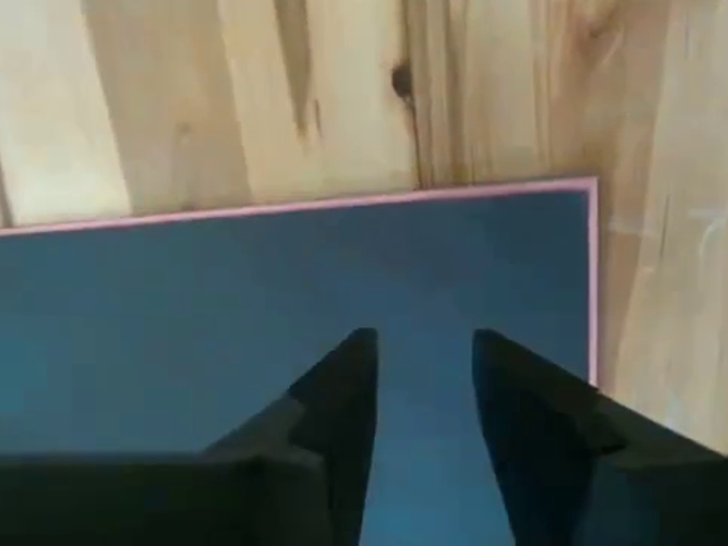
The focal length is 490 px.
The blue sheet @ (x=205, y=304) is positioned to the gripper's left.
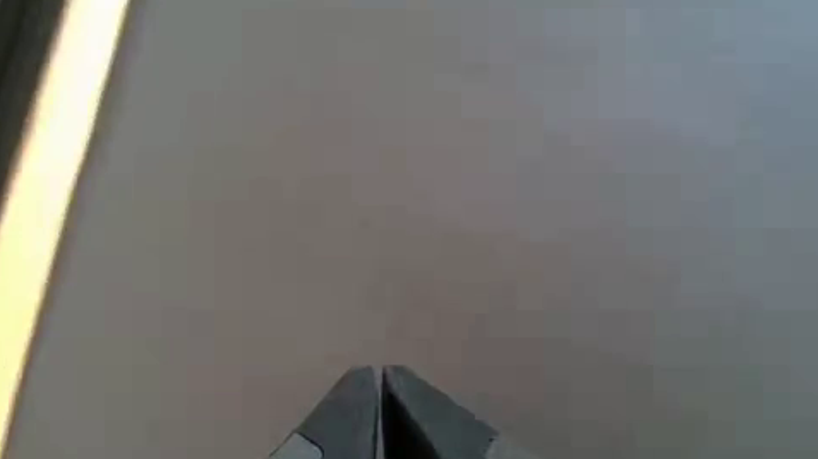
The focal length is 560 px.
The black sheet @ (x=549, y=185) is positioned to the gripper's right.
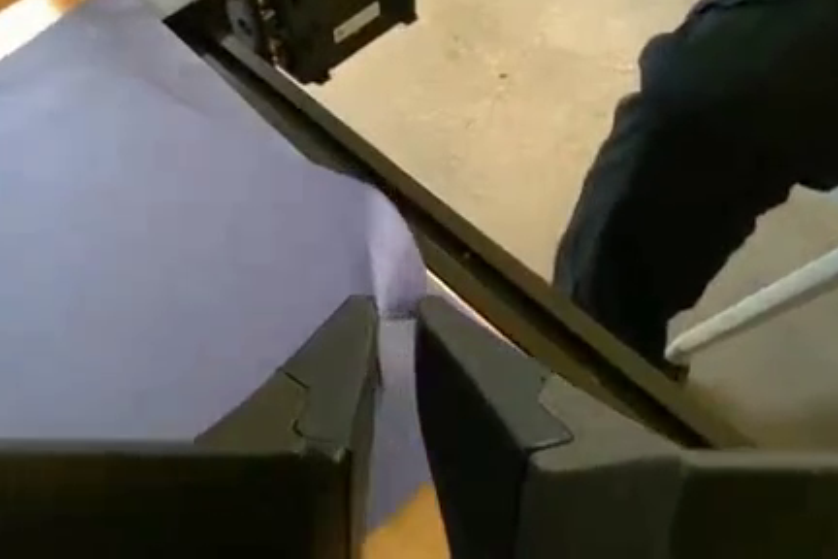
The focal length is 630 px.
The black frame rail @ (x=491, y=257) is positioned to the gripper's right.
